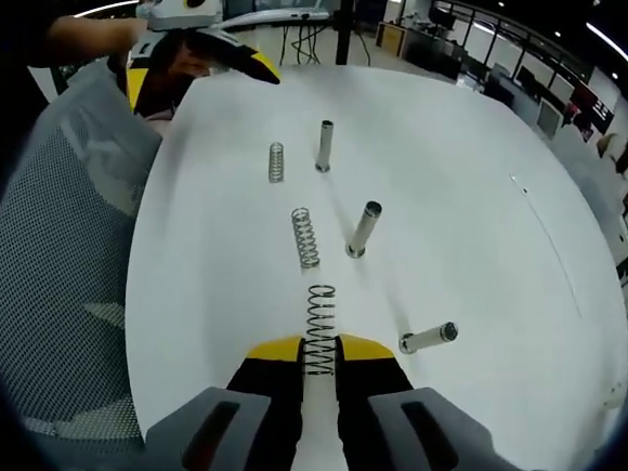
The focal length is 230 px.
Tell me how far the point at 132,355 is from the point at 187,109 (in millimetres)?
401

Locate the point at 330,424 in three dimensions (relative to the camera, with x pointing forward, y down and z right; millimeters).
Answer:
(119, 131, 12)

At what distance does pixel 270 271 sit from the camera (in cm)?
18.1

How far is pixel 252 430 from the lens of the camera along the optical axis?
1.59 inches

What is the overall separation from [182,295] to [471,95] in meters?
0.98

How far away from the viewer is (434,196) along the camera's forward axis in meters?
0.24

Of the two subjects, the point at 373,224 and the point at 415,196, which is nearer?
the point at 373,224

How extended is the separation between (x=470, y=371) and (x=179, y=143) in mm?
437

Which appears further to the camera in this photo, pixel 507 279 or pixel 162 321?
pixel 507 279

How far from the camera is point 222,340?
147mm

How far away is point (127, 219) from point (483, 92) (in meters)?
5.09

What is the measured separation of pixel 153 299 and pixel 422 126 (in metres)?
0.46

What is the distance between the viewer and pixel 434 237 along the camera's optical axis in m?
0.21

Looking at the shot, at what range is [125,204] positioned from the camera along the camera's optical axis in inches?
8.03

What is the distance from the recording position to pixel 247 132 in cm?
28.6

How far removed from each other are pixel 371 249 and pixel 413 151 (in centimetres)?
18.7

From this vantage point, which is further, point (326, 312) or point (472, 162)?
point (472, 162)

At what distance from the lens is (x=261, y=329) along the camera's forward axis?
0.15 metres

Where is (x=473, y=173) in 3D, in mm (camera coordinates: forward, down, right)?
(286, -97, 249)

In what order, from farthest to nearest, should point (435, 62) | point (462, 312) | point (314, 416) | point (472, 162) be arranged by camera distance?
point (435, 62), point (472, 162), point (462, 312), point (314, 416)

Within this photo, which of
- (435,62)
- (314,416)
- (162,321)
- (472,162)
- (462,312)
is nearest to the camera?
(314,416)

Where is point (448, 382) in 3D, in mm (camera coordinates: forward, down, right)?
(135, 120, 110)

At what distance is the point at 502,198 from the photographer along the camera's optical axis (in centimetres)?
26.6
